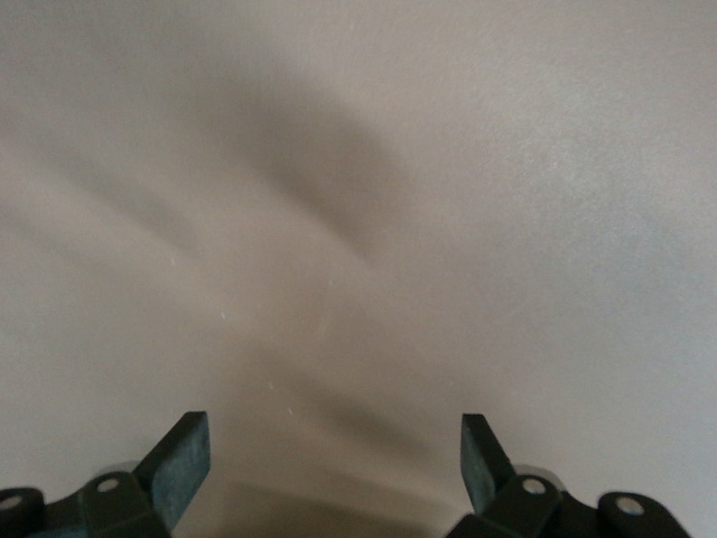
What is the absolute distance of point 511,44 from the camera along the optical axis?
0.17 m

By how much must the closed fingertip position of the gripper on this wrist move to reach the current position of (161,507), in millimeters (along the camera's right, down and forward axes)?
(-44, 2, -46)

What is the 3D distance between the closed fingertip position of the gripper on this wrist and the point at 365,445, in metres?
0.15

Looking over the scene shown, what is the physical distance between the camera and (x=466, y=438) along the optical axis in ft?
0.47

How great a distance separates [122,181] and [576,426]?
0.31 m

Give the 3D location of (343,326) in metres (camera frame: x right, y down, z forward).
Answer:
(-0.011, 0.031, 0.252)

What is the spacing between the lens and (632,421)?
27.8 centimetres

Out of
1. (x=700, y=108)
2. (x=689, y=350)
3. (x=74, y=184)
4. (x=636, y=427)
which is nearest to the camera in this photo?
(x=700, y=108)

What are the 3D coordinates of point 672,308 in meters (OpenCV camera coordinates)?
(0.168, 0.019, 0.233)

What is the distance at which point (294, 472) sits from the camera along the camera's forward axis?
0.33 meters

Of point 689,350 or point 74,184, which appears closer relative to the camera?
point 74,184

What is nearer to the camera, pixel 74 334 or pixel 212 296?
pixel 212 296

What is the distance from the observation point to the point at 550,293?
232 millimetres

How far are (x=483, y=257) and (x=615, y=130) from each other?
0.08 m

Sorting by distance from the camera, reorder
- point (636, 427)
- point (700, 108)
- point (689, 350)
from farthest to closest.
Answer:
point (636, 427) > point (689, 350) > point (700, 108)

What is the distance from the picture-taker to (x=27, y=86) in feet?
0.63

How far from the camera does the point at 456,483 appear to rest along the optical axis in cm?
32.2

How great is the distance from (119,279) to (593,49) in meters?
0.26

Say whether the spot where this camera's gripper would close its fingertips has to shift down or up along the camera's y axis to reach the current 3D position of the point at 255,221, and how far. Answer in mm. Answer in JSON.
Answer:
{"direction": "up", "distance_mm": 89}

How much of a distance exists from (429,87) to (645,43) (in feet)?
0.28

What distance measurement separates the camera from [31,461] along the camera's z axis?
33.4 centimetres

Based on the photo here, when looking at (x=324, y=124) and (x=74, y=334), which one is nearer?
(x=324, y=124)

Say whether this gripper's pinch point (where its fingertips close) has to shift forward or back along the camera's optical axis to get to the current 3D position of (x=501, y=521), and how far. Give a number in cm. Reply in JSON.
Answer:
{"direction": "back", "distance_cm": 7.7}

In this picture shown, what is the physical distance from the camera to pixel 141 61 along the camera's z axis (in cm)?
18.5

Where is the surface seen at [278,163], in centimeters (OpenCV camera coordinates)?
(-3.9, -5.2, 20.4)

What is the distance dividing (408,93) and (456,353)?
148mm

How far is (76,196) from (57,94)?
4.9 cm
